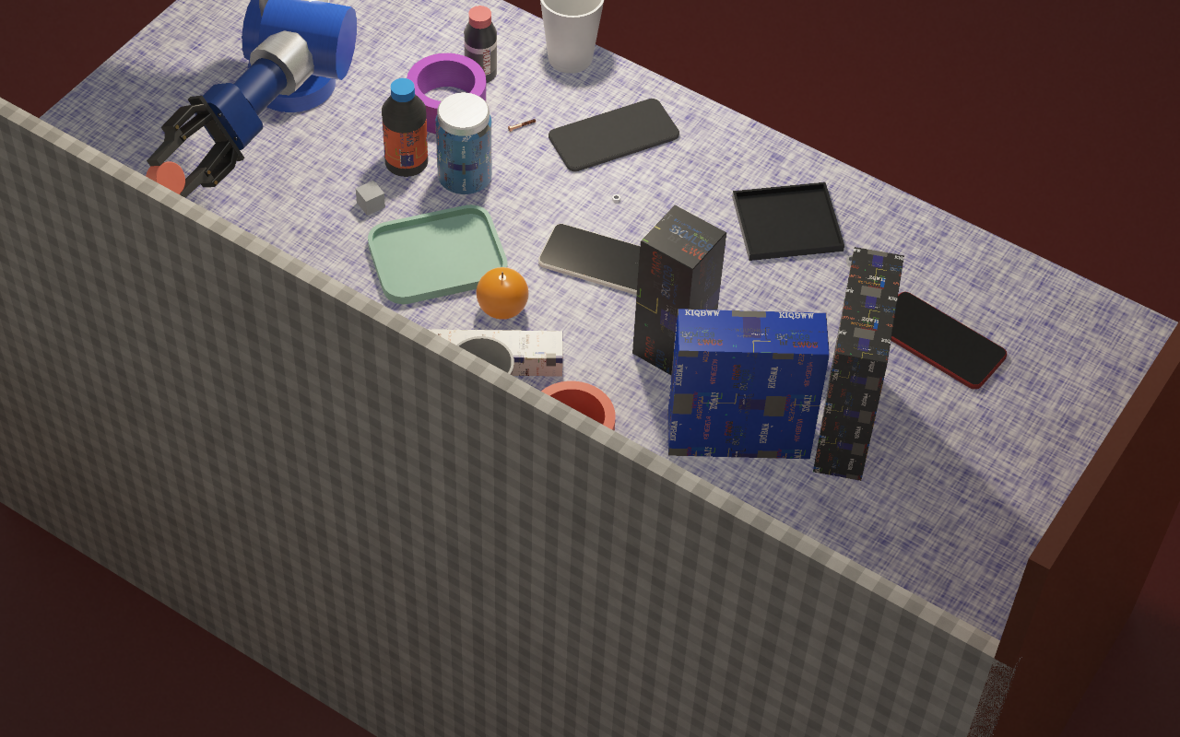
Estimate depth: the cube seen at (370, 197). (Unit: meters) Digits only.
2.72

Estimate the distance between the camera and the phone seen at (613, 134). (Unit: meters) Digits only.
2.83

Hey, which is nearer the camera, the bottle seen at (405, 130) or the surface at (1158, 260)?
bottle seen at (405, 130)

depth of the box seen at (675, 281)
(Unit: meters) Digits only.
2.46

Give me the range from the camera to the surface at (509, 334). (Unit: meters) Digits only.
2.58

Tell me the distance between the box seen at (675, 281) and the surface at (917, 276). (Unit: meters) Digits only.
0.39

